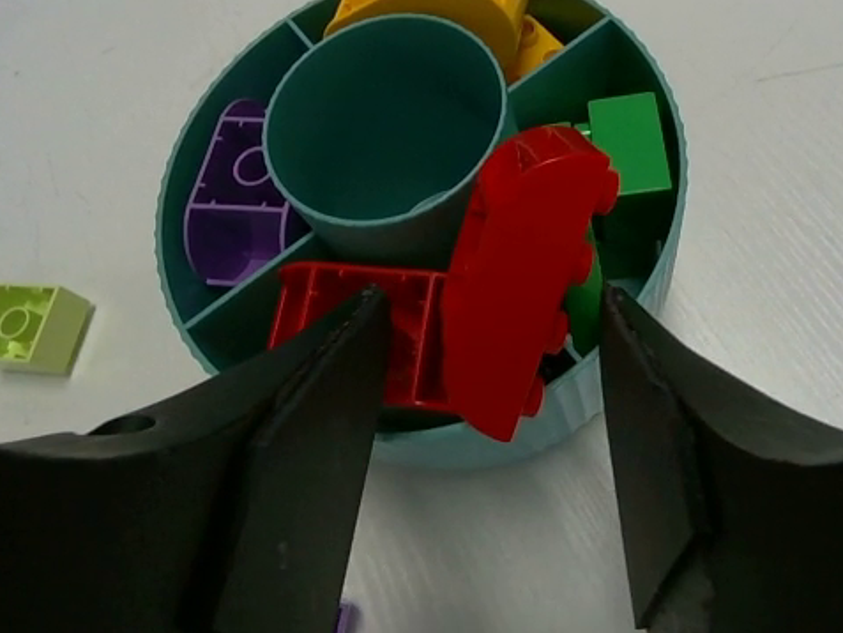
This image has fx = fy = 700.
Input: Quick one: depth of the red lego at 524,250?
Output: 13 centimeters
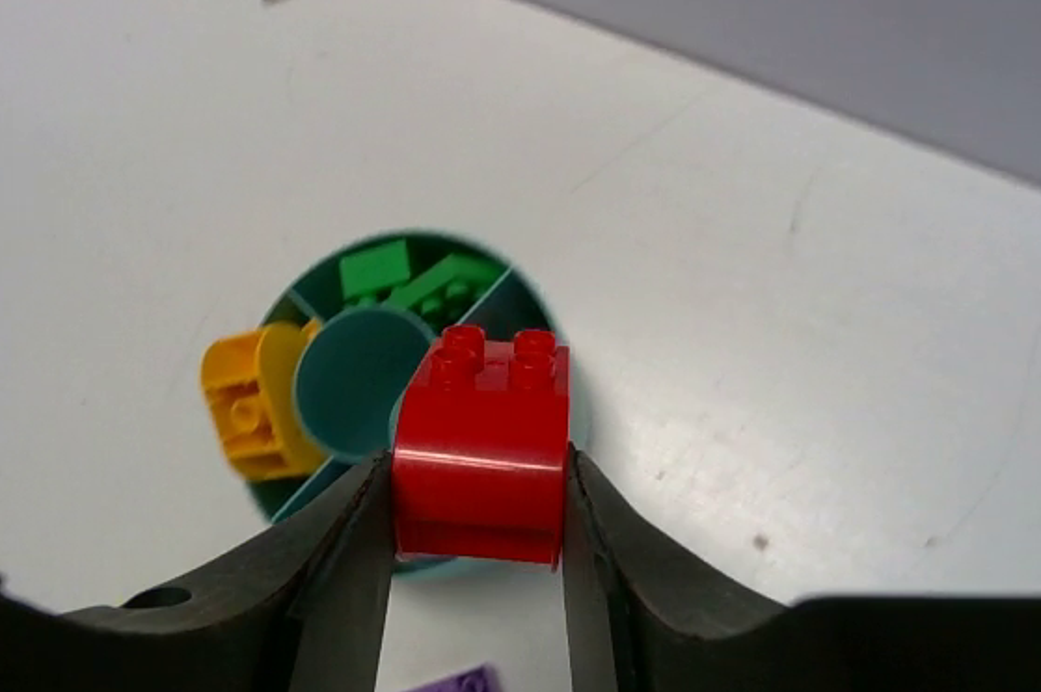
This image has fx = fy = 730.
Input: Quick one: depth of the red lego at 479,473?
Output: 13 centimeters
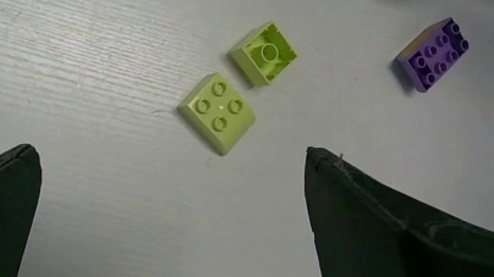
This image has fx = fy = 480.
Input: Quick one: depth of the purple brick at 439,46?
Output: 38 centimeters
